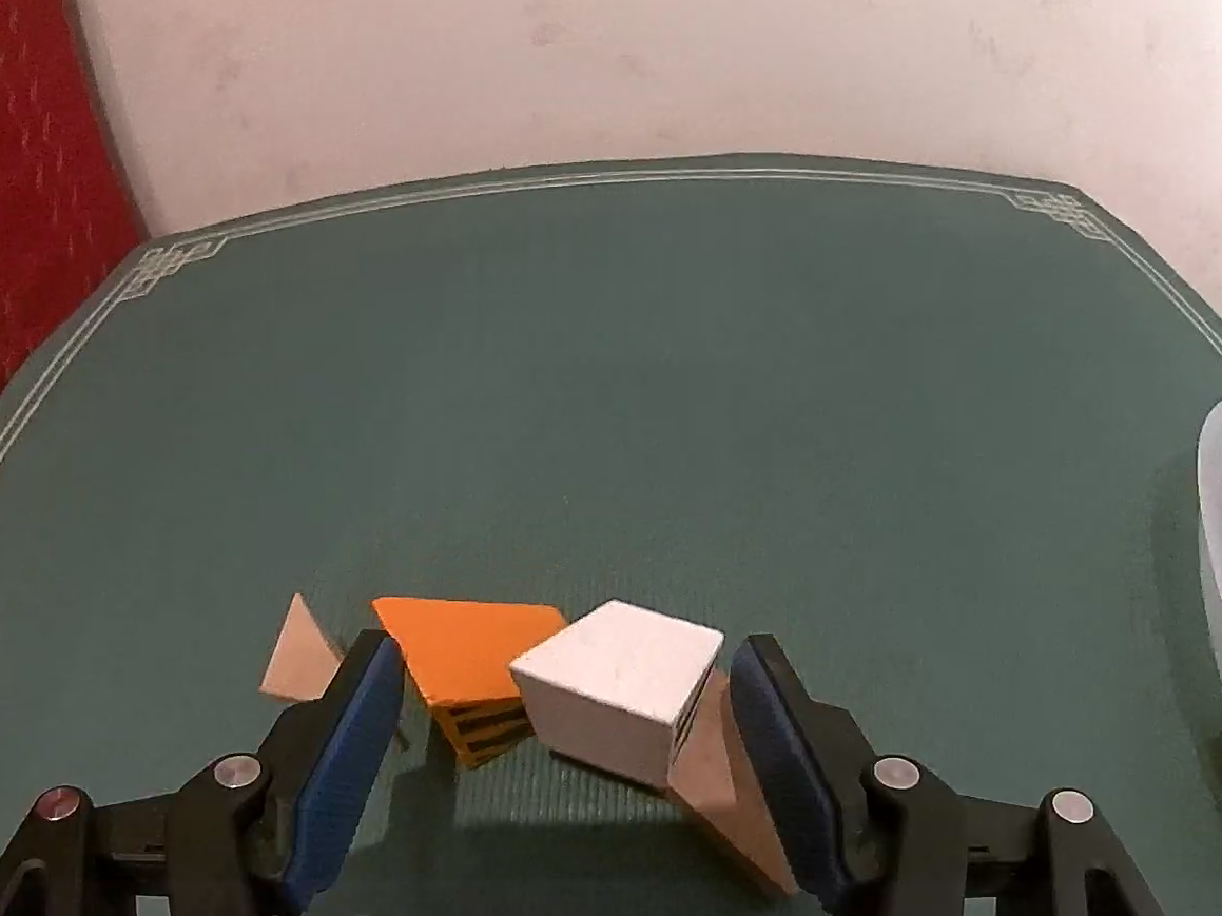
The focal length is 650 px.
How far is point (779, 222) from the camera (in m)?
0.32
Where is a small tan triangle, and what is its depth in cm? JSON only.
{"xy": [307, 660], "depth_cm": 13.7}
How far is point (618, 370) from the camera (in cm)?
24.5
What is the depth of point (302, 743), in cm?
7.9
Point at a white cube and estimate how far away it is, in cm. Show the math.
Location: (612, 688)
Edges: (530, 649), (692, 713)
Size in the image = sqrt((692 - 530)^2 + (713 - 649)^2) = 174 px
Actual size: about 3.1 cm
Depth = focal length * actual size / size in the image = 650 * 3.1 / 174 = 11.6 cm
